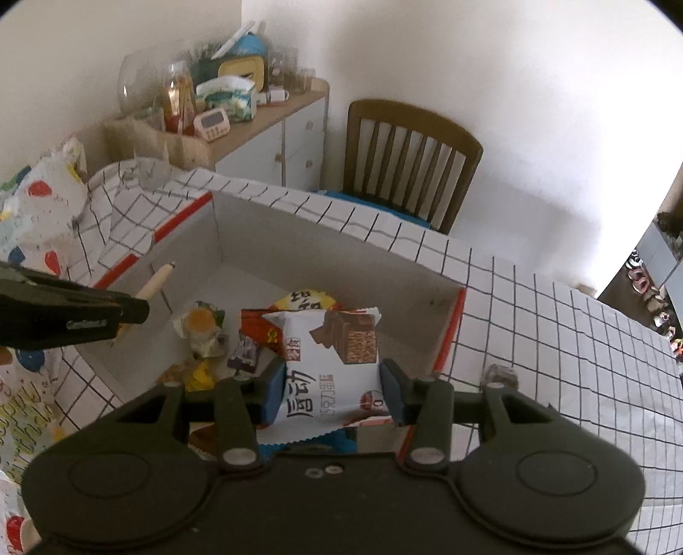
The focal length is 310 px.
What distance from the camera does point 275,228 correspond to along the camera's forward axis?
0.30 meters

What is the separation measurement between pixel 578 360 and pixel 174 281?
504mm

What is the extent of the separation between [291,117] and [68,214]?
59.0 cm

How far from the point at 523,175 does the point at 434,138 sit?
325mm

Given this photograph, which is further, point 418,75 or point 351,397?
point 418,75

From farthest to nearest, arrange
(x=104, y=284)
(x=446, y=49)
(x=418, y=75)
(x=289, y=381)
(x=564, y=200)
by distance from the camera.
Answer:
(x=564, y=200), (x=418, y=75), (x=446, y=49), (x=104, y=284), (x=289, y=381)

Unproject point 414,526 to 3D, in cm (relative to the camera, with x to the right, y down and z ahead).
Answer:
(1.2, 3.7, 3.9)

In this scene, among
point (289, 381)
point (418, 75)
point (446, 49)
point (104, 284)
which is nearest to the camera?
point (289, 381)

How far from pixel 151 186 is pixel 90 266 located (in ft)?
0.62

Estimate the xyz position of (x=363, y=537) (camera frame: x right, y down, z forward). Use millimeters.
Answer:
(4, 37, 37)

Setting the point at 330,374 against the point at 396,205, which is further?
the point at 396,205

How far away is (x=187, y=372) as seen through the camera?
267 mm

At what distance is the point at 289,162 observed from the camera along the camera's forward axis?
0.83 meters

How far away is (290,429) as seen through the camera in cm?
12.3

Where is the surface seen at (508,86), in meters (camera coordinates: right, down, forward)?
(0.504, -0.595, 0.680)

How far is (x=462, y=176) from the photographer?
0.82 meters

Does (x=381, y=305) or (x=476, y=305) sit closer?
(x=381, y=305)

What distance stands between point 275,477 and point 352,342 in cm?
9.2

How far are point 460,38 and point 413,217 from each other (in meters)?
0.60

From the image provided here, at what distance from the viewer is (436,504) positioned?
43 mm

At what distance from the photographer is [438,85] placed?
76.7cm

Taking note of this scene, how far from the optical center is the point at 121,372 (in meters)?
0.27

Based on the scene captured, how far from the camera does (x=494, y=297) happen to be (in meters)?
0.38
